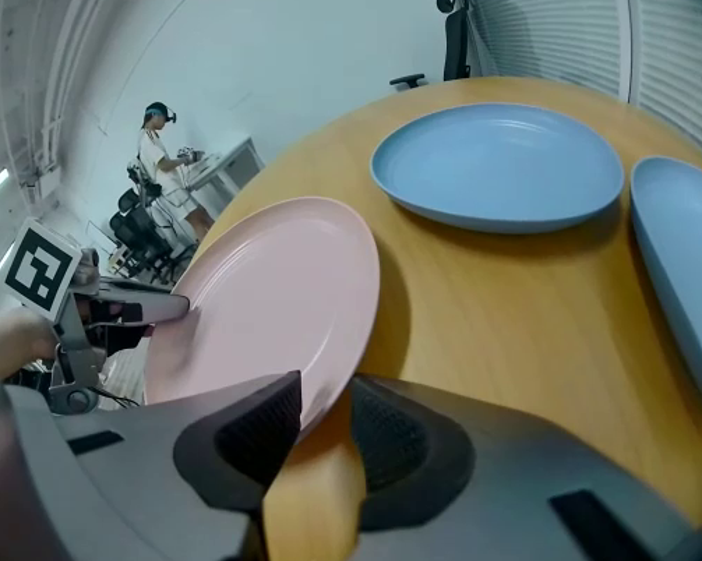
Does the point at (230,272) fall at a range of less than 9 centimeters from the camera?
no
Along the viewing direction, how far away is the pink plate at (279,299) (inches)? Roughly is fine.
Around 6 inches.
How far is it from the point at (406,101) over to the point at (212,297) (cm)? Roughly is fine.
My estimate is 64 centimeters.
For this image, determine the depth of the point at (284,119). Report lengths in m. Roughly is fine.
About 1.51 meters.
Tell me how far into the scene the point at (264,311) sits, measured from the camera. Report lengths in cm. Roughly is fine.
Close to 16 centimeters.
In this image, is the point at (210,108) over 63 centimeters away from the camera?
yes
